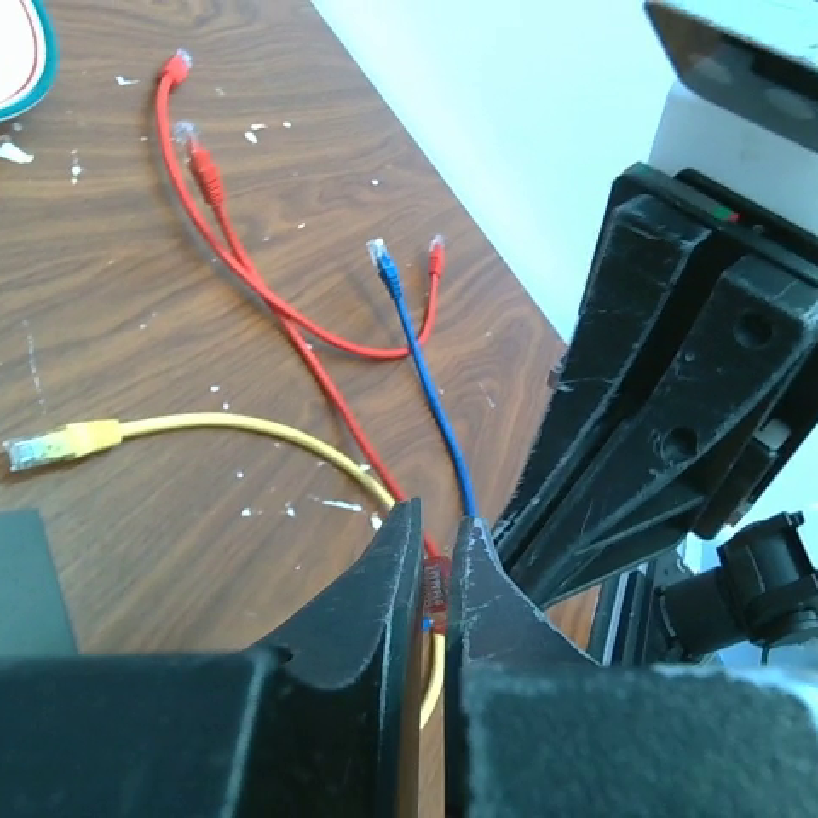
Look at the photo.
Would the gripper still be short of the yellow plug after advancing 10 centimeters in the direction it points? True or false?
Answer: False.
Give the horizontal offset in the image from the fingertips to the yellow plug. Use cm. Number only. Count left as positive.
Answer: +15.0
